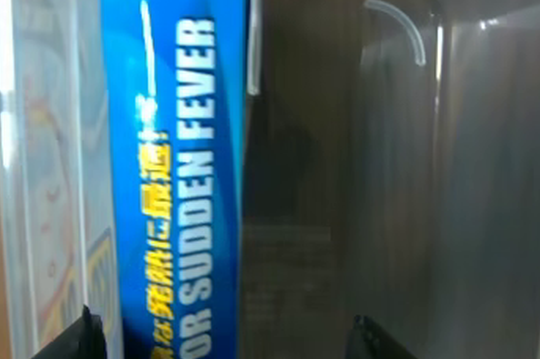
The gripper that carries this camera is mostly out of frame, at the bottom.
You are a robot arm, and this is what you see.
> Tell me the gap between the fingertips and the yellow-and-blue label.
Around 4.2 centimeters.
